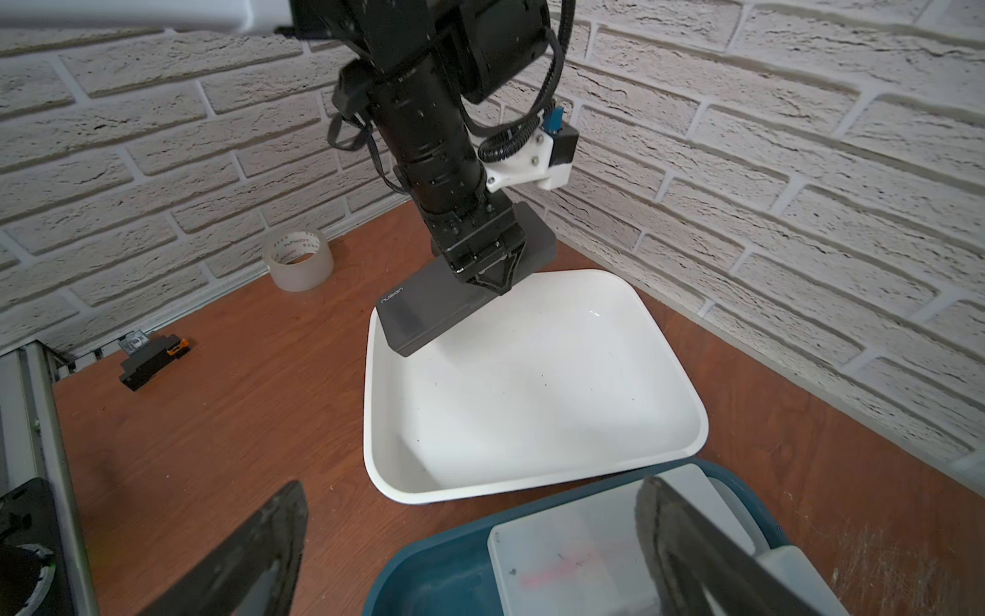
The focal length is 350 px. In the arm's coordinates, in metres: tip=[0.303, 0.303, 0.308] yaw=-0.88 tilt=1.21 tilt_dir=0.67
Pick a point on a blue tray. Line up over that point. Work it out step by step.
Blue tray: pixel (439, 578)
Going straight down, the gripper lands at: (458, 602)
Offset right in the image ≈ -0.018 m
Offset up in the image ≈ 0.015 m
Image right, in the arm's axes = (cos(yaw), sin(yaw)) = (cos(-0.88), sin(-0.88)) = (0.637, -0.771)
Image up, in the arm's axes = (-sin(yaw), cos(yaw)) = (0.771, 0.637)
Move = offset right × image right + offset up × image up = -0.018 × (0.637, -0.771) + 0.015 × (0.771, 0.637) = (0.000, 0.023) m
Target = tip + move = (0.303, 0.303) + (0.000, 0.023) = (0.303, 0.326) m
Distance to move = √(0.000² + 0.023²) = 0.023 m
Lined up already (within 0.02 m)? 0.023 ≥ 0.02, so no
